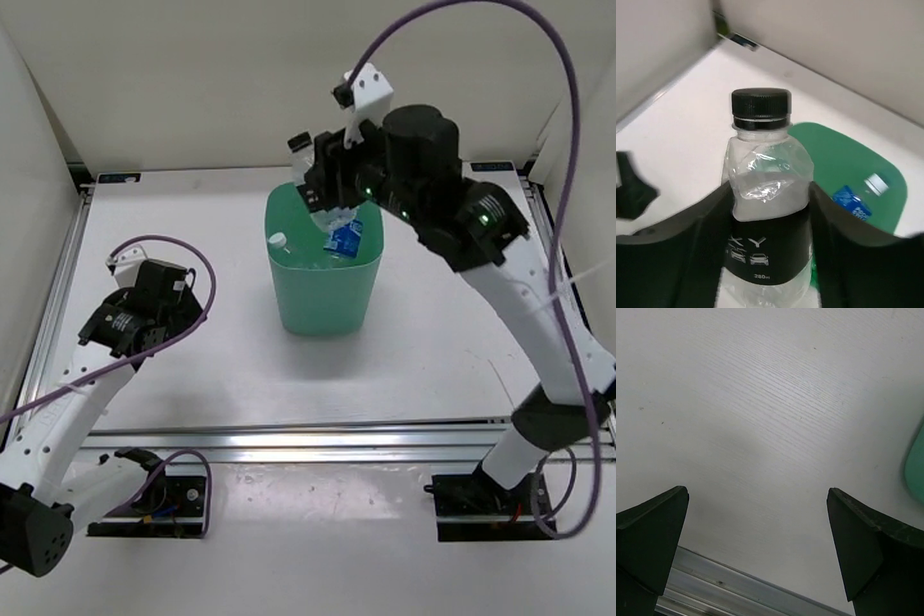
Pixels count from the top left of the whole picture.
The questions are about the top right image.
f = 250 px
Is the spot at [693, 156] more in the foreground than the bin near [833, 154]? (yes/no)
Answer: No.
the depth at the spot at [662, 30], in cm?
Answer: About 73.2 centimetres.
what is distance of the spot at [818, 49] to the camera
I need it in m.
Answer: About 0.691 metres.
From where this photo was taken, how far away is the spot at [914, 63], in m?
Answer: About 0.536 metres.
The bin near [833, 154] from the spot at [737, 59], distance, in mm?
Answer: About 538 millimetres.
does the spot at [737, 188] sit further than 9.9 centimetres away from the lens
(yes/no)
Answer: Yes.
